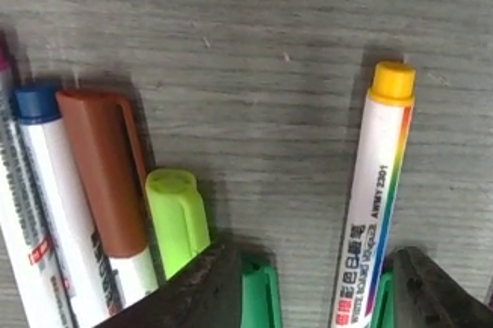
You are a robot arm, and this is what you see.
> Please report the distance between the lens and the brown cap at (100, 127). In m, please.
roughly 0.145 m
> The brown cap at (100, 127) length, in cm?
roughly 4.0 cm
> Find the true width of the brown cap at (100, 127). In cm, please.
roughly 1.4 cm
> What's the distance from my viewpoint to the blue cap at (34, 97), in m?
roughly 0.142 m
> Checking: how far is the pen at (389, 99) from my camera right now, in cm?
roughly 14.2 cm
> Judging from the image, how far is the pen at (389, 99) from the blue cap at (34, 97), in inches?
roughly 3.0 in
